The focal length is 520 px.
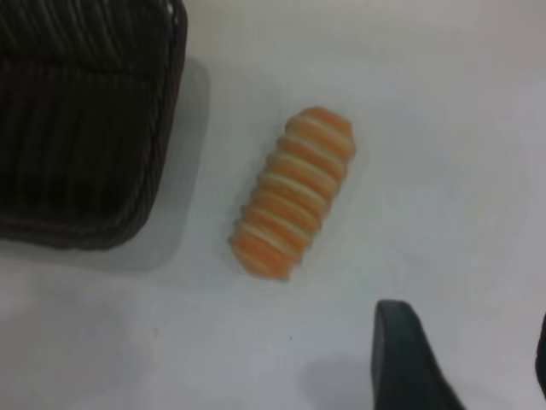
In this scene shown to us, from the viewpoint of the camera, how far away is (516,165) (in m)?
0.442

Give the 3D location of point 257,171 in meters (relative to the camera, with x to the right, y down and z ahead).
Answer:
(-0.010, -0.033, 0.447)

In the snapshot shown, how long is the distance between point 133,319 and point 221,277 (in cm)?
7.6

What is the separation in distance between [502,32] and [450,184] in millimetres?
159

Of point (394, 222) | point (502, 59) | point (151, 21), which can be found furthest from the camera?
point (502, 59)

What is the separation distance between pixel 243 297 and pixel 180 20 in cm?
21.5

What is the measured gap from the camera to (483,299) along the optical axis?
1.348 feet

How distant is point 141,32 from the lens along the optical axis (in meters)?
0.409

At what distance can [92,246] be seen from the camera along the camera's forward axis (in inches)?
13.75

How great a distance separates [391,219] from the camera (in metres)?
0.432

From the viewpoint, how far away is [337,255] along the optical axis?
424 millimetres

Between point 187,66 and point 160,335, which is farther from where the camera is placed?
point 187,66

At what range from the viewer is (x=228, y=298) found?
0.416m

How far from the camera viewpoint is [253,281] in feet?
1.378

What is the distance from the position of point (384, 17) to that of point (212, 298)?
30.1 cm

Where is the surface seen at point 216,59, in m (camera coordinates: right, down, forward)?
(-0.048, -0.138, 0.479)

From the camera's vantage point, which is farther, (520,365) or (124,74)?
(124,74)

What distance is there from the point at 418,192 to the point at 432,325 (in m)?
0.109

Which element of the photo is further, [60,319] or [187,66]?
[187,66]

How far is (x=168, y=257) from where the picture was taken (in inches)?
16.83

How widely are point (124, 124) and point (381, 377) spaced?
1.311 feet

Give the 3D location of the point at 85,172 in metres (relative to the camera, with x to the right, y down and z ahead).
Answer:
(-0.154, -0.031, 0.441)

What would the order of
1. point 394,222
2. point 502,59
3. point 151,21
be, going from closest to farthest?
point 151,21, point 394,222, point 502,59
